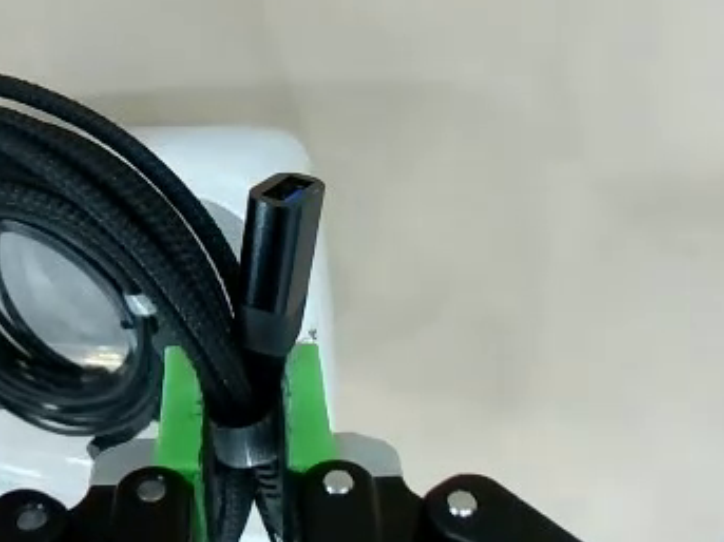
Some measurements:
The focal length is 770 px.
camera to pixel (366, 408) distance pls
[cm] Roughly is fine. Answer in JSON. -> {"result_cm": 45}
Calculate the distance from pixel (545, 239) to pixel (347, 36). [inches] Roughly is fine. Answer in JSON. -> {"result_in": 6}
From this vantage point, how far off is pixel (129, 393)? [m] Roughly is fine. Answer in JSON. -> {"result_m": 0.40}
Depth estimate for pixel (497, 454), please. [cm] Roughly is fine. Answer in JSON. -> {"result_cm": 45}
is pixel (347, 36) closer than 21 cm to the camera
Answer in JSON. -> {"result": false}
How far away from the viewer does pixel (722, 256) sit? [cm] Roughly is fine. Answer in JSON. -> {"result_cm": 37}
